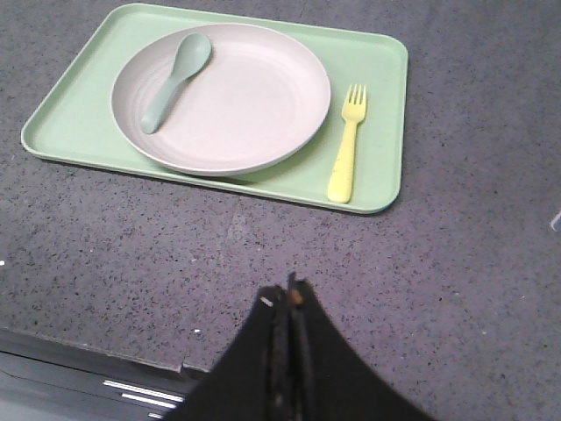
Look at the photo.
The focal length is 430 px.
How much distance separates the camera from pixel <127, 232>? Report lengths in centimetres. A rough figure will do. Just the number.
38

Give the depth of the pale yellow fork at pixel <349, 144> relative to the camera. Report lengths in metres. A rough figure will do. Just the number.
0.43

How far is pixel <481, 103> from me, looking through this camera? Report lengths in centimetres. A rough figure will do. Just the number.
48

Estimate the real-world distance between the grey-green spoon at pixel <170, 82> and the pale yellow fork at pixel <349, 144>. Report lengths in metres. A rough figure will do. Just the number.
0.21

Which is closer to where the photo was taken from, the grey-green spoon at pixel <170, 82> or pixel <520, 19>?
grey-green spoon at pixel <170, 82>

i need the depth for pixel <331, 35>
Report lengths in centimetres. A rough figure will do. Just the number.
54

